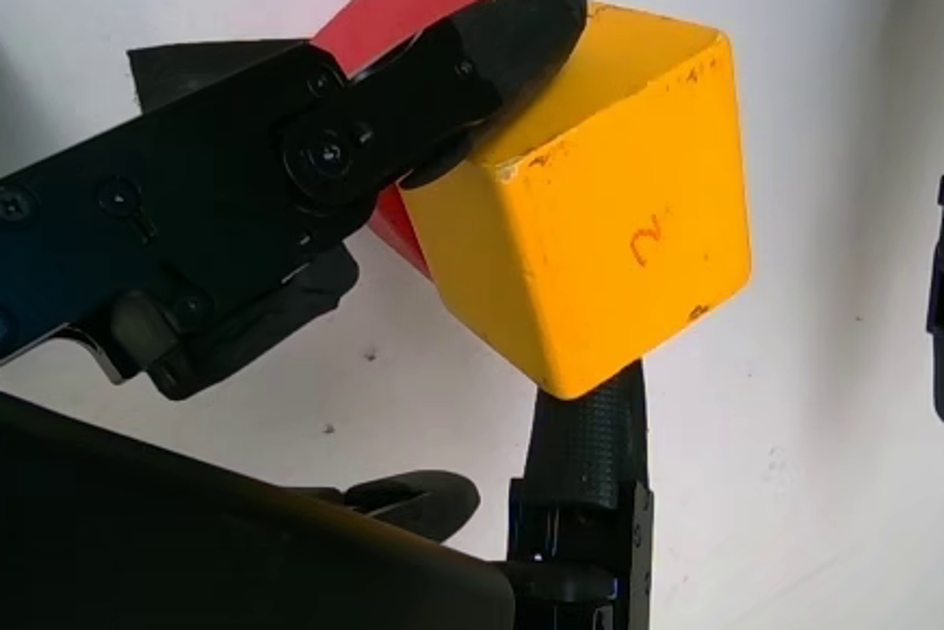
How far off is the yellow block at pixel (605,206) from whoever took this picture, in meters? 0.134 meters
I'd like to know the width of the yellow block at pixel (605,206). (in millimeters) 60 millimeters
